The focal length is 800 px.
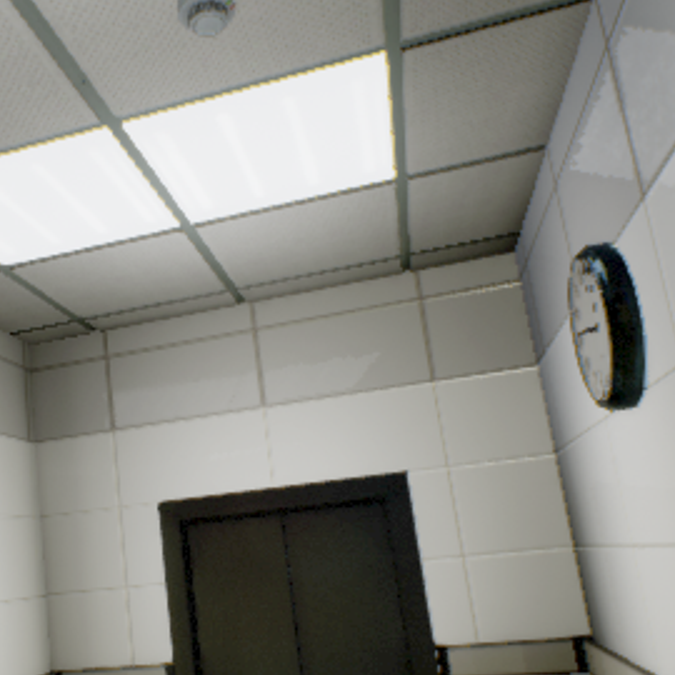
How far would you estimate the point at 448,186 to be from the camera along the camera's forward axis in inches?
156

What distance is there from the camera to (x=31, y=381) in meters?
5.09

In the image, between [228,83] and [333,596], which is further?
[333,596]

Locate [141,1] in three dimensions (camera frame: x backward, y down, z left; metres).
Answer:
(-2.32, -0.96, 0.58)

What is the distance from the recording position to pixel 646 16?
2.40m

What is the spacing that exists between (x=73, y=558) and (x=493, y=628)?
250 centimetres

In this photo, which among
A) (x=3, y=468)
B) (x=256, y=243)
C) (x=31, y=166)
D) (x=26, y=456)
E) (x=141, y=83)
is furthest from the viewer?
(x=26, y=456)

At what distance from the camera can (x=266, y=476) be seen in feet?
15.8

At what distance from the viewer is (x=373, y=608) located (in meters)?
4.68

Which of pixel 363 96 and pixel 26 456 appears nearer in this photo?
pixel 363 96

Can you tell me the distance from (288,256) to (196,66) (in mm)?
1838

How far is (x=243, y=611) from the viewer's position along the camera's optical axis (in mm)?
4725

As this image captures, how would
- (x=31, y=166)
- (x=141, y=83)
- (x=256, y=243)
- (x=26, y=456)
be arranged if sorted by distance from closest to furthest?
(x=141, y=83) → (x=31, y=166) → (x=256, y=243) → (x=26, y=456)

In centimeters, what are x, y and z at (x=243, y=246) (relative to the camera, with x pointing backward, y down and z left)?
(-419, -46, 51)

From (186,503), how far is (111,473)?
1.80ft

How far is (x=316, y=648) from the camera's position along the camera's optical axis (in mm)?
4646

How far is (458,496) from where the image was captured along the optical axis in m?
4.70

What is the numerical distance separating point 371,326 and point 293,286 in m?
0.52

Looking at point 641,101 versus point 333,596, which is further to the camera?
point 333,596

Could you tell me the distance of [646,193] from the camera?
2597 millimetres

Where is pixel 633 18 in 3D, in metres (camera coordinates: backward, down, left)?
(-2.49, -0.85, -0.76)

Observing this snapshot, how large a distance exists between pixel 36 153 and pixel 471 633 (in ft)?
11.0

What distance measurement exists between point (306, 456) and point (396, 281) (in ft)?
3.88
